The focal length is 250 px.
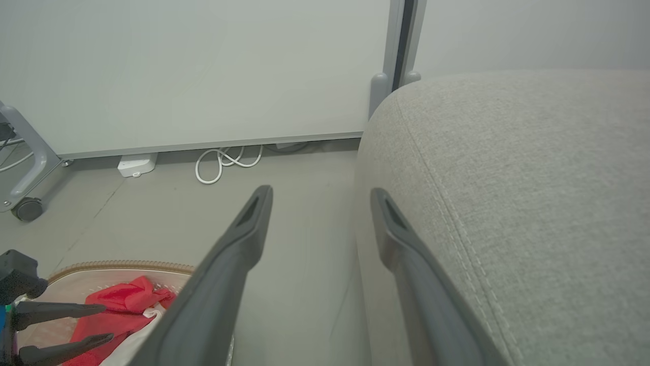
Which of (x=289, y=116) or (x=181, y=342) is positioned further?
(x=289, y=116)

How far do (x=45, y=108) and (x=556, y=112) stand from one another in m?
1.00

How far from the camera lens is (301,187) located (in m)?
0.67

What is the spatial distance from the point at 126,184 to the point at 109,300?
472 mm

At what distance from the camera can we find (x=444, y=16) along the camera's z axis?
50.6 centimetres

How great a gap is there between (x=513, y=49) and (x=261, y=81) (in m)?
0.59

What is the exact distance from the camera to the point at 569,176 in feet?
0.50

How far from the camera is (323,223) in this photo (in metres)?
0.58

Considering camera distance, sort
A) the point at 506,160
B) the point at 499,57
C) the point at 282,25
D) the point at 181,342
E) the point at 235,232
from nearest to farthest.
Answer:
the point at 181,342 → the point at 235,232 → the point at 506,160 → the point at 282,25 → the point at 499,57

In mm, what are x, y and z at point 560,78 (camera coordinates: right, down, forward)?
(265, -115, 260)

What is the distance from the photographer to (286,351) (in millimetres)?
400

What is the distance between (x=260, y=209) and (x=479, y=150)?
0.18 m

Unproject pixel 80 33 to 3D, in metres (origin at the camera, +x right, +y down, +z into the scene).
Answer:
(-0.507, -0.312, 0.490)

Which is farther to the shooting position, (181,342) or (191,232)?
(191,232)

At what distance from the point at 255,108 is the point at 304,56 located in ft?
0.59

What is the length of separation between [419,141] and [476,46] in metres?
0.49

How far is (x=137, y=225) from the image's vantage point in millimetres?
596

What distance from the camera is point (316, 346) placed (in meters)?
0.40

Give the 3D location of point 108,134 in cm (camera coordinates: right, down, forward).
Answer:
(-58.7, -12.9, 66.3)

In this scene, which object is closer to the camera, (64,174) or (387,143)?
(387,143)

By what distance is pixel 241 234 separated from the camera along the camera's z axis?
0.256 feet

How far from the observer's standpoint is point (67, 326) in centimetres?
35.6

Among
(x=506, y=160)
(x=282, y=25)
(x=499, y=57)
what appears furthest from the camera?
(x=499, y=57)
